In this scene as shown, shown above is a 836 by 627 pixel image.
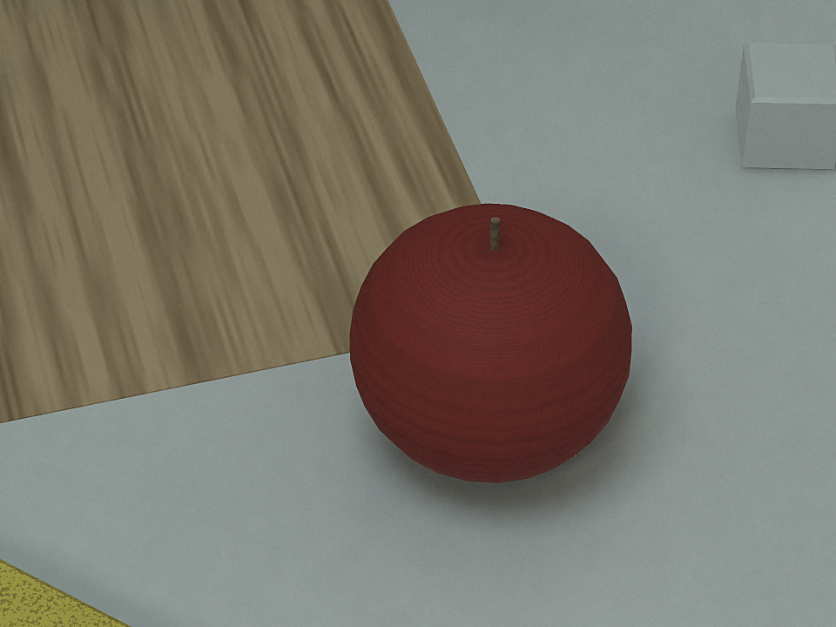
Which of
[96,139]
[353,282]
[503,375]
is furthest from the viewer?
[96,139]

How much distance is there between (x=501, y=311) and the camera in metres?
0.64

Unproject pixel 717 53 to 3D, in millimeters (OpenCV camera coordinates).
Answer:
(104, -91, 830)

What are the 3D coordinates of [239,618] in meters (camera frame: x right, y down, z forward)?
(-0.049, 0.084, 0.654)

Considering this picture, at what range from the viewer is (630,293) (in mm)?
745

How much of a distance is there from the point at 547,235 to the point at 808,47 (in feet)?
0.56

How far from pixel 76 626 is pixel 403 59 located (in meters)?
0.28

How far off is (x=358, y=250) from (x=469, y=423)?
0.419 ft

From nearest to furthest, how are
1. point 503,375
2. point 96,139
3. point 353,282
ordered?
point 503,375, point 353,282, point 96,139

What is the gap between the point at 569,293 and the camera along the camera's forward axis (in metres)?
0.65

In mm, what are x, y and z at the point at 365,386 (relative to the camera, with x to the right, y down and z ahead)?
(-15, 20, 664)

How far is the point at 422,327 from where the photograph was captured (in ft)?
2.11

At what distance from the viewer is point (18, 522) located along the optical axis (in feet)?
2.22

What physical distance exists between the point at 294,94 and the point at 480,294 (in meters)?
0.19

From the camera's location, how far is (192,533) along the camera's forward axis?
0.68 m

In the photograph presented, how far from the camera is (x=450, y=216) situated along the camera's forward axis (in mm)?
667

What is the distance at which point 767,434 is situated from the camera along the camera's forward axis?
27.68 inches

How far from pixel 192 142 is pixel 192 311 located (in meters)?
0.08

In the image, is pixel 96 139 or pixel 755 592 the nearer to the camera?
pixel 755 592

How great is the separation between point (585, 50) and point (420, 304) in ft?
0.70

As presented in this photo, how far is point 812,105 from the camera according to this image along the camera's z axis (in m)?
0.77

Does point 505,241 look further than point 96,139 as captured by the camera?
No

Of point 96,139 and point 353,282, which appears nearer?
point 353,282
